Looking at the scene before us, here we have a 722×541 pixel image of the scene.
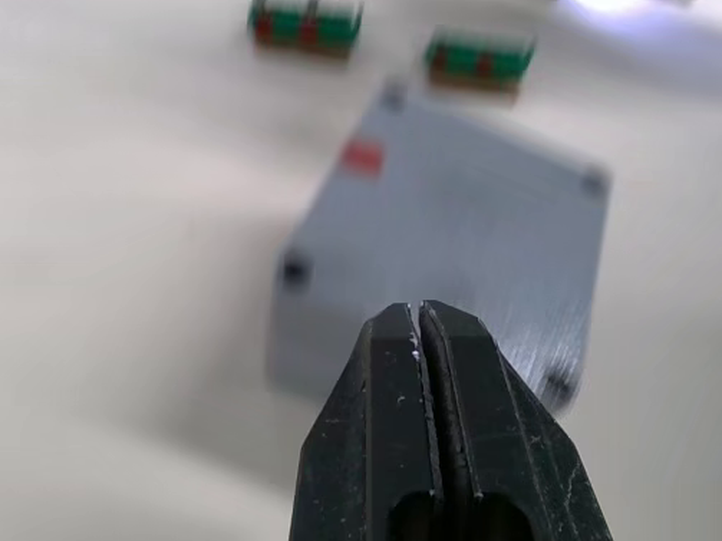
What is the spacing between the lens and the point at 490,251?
0.464ft

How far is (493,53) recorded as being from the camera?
0.268m

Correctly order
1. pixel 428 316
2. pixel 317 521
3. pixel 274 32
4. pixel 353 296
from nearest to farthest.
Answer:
pixel 317 521 < pixel 428 316 < pixel 353 296 < pixel 274 32

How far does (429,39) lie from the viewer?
289 millimetres

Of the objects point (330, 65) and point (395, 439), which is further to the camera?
point (330, 65)

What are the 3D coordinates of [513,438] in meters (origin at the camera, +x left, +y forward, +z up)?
(-0.016, 0.060, -0.018)

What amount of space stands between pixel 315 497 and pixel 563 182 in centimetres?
13.4

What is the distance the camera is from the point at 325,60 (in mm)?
266

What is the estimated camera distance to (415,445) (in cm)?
6.2

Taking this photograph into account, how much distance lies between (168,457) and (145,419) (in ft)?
0.045

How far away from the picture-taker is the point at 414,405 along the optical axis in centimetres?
6.7

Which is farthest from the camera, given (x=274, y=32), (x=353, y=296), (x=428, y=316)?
(x=274, y=32)

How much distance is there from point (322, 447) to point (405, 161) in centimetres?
10.8

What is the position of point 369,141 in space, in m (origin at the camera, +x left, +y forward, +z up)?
(-0.002, 0.161, 0.037)

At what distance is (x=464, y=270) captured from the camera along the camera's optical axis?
0.136 metres

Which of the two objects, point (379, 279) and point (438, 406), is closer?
point (438, 406)

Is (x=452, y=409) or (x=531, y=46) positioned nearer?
(x=452, y=409)

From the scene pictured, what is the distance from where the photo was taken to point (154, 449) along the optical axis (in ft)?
0.510

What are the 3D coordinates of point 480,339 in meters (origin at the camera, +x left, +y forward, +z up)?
(-0.016, 0.074, -0.009)

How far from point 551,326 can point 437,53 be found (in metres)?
0.178

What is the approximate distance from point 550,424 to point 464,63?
238 millimetres

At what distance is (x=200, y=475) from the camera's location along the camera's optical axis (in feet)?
0.499

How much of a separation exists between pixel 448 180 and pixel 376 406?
0.331 ft
